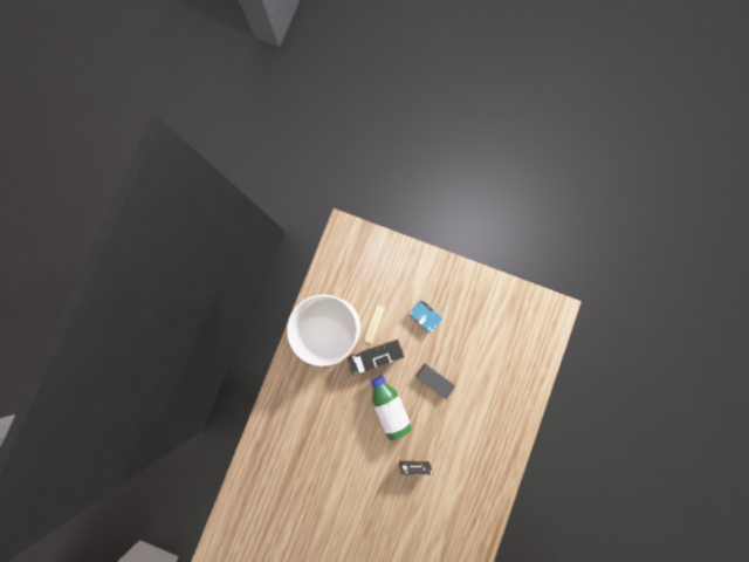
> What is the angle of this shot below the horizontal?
Approx. 85 deg.
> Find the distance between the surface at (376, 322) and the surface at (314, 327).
Approx. 13.4 cm.
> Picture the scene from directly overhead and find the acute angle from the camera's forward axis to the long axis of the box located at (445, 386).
Approx. 50 deg.
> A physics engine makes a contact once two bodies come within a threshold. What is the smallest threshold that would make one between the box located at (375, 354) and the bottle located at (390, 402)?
Approx. 2.4 cm.
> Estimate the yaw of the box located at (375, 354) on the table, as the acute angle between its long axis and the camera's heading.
Approx. 75 deg.
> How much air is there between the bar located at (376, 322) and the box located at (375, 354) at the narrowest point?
Approx. 0.8 cm.
